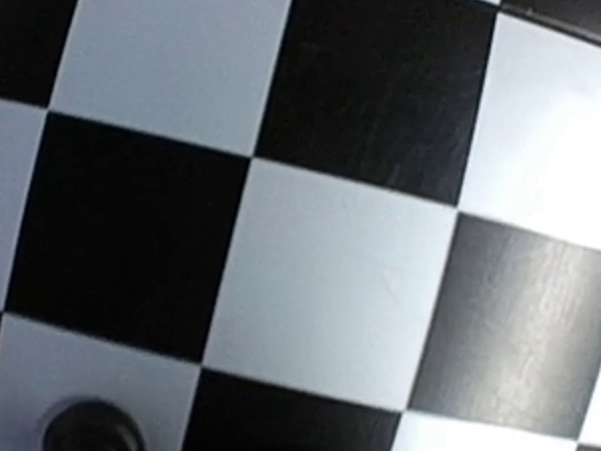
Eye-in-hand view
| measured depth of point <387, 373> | 0.102 m. |
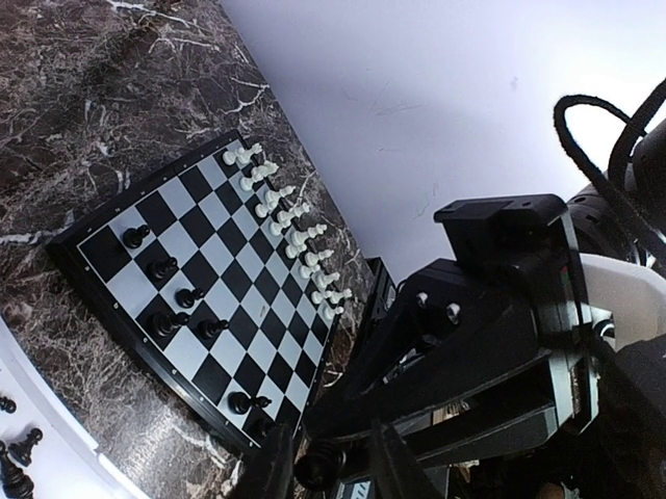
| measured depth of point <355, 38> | 0.570 m. |
